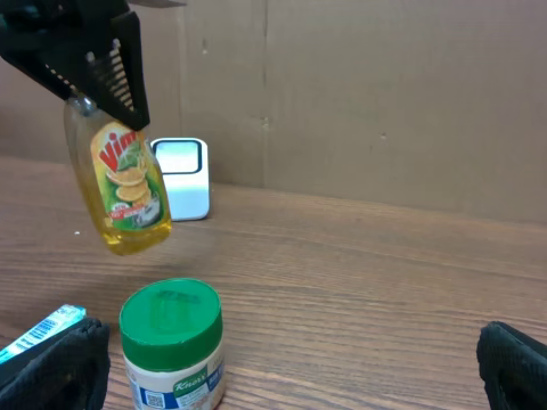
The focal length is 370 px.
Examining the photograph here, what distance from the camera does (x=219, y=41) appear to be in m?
0.582

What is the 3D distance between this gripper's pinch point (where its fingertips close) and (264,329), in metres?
0.273

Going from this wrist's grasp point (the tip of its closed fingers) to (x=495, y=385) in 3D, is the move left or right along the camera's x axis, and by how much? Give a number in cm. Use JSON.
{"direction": "right", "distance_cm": 4.5}

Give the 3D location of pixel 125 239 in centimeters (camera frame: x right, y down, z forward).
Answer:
(-11.7, 2.8, 30.5)

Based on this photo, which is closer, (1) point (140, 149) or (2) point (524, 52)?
(1) point (140, 149)

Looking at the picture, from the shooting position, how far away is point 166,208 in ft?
1.066

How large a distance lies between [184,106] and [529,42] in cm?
53.0

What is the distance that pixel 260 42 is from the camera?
566 mm

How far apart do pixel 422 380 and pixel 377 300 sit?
0.342ft

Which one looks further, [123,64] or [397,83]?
[397,83]

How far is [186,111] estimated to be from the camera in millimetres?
643

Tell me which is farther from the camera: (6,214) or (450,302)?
(6,214)

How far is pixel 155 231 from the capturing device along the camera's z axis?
1.033ft

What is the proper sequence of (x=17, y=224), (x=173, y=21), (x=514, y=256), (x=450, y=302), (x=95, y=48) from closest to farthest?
(x=95, y=48) < (x=450, y=302) < (x=514, y=256) < (x=17, y=224) < (x=173, y=21)

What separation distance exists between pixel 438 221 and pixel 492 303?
0.649ft

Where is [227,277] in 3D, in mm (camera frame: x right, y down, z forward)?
(-52, 83, 428)

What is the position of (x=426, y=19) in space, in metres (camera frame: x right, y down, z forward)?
(0.213, -0.258, 0.495)

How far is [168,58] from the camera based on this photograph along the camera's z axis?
614 millimetres

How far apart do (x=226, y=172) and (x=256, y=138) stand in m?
0.089

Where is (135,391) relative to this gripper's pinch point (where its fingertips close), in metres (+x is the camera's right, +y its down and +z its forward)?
(-0.098, 0.088, 0.154)

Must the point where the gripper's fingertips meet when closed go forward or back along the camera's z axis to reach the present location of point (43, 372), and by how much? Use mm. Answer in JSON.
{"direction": "back", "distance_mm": 19}

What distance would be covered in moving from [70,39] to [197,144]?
360 millimetres

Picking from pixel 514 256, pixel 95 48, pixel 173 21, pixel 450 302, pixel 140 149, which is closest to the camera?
pixel 95 48

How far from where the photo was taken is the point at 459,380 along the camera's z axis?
30.0cm

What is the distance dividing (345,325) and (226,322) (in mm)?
116

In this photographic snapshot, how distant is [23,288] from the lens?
1.319ft

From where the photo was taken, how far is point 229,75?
0.600 m
